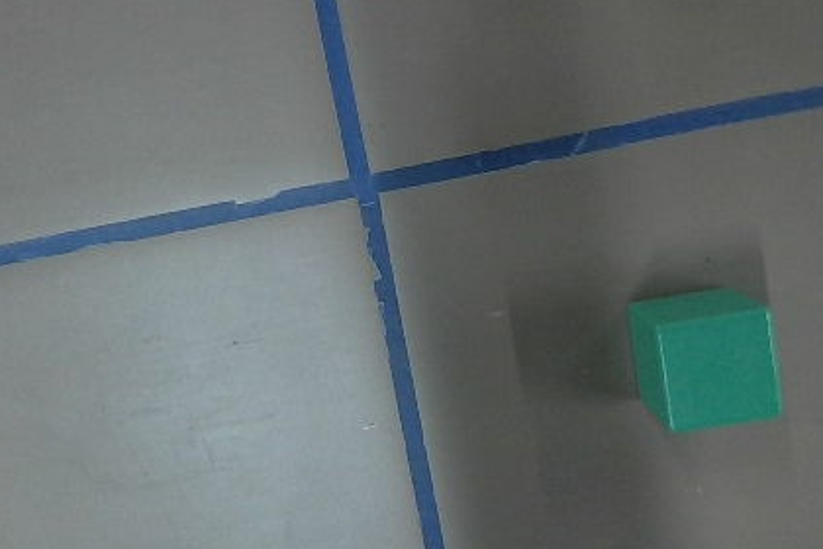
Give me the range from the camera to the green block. 38.9 cm.
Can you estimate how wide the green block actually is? 6.1 cm.
